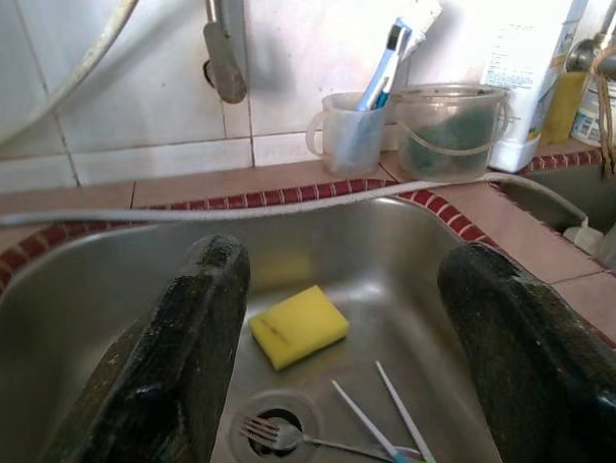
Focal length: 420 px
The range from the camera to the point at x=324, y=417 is 39.8 centimeters.
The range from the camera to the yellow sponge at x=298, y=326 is 45.5 centimeters.
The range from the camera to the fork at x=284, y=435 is 38.7 centimeters.
